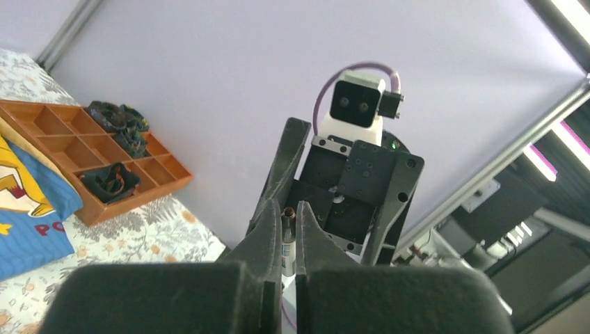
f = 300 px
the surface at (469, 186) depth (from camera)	75.6cm
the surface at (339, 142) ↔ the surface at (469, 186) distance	62.7cm
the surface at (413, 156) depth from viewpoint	24.2cm
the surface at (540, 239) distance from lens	371.4cm
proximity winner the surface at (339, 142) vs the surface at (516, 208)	the surface at (339, 142)
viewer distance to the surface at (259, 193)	84.2cm
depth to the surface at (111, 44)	79.9cm
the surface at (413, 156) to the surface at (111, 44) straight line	87.7cm
